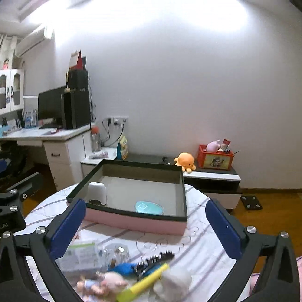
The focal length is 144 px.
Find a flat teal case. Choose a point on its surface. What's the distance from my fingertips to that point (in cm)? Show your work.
Where the fingertips would meet: pixel (145, 199), depth: about 12.9 cm
Flat teal case: pixel (149, 206), depth: about 31.1 cm
Forward = object depth - fingertip depth = 31.1 - 12.9 = 18.2 cm
Right of the fingertips: about 1.0 cm
Down from the fingertips: about 7.0 cm
Distance = sqrt(forward^2 + right^2 + down^2) = sqrt(18.2^2 + 1.0^2 + 7.0^2) = 19.5 cm
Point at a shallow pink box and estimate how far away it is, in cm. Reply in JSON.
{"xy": [133, 219], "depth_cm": 27.2}
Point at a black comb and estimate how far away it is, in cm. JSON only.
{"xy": [156, 257], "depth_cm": 20.8}
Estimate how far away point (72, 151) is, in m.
1.103
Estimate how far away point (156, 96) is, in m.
1.255
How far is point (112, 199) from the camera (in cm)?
38.0
